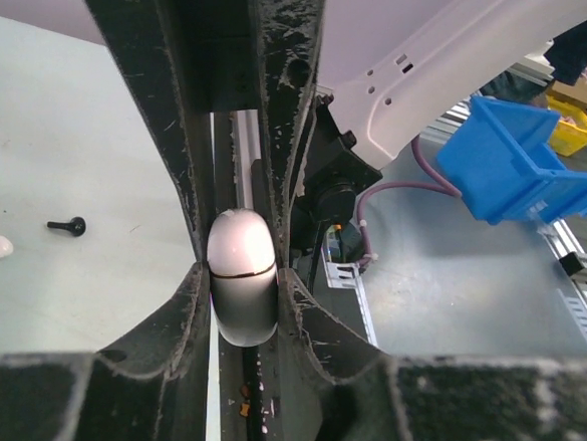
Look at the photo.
(1) What's the 3D distance the point at (518,188) to the point at (577,320)? Roughly is fine.
Solution: distance from the point at (518,188) to the point at (577,320) is roughly 197 millimetres
(2) What's the 3D distance the point at (167,205) to the point at (55,77)? Roughly is fine.
Solution: distance from the point at (167,205) to the point at (55,77) is roughly 208 millimetres
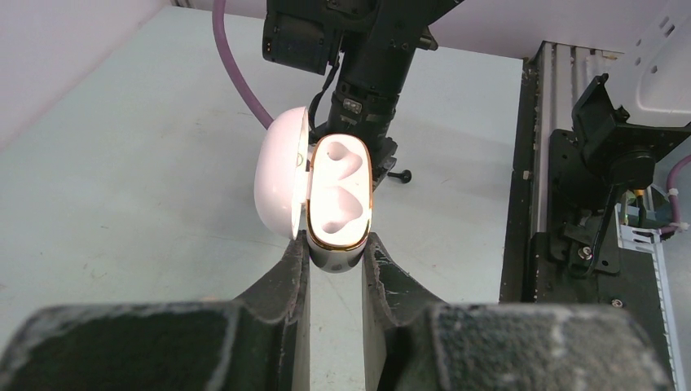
(3) What's the 3D distance the point at (345,228) to the point at (304,182)? Roughly is fine.
Solution: distance from the point at (345,228) to the point at (304,182) is roughly 21 millimetres
(4) What's the 3D distance the point at (659,292) to the point at (521,279)? Roughly is fine.
Solution: distance from the point at (659,292) to the point at (521,279) is roughly 131 millimetres
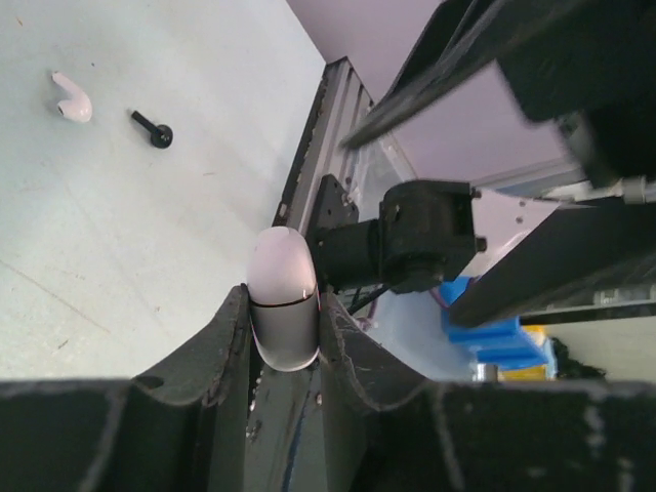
(5) What's the 3D distance the point at (456,195) to the point at (219,402)? Roughly is fine.
Solution: distance from the point at (456,195) to the point at (219,402) is roughly 325 millimetres
(6) What's the 3D distance the point at (145,172) to the point at (28,85)? Roughly is fine.
Solution: distance from the point at (145,172) to the point at (28,85) is roughly 82 millimetres
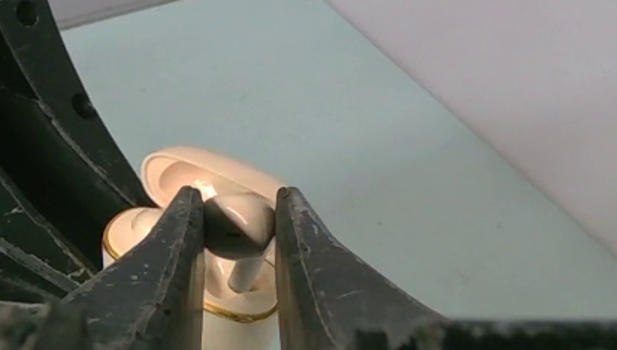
(7) What's the 3D distance the point at (544,268) to the point at (577,80)? Roughly is fine.
Solution: distance from the point at (544,268) to the point at (577,80) is roughly 203 millimetres
(8) What's the 3D distance the point at (280,121) to the point at (354,129)? Roughly is fine.
Solution: distance from the point at (280,121) to the point at (354,129) is roughly 93 millimetres
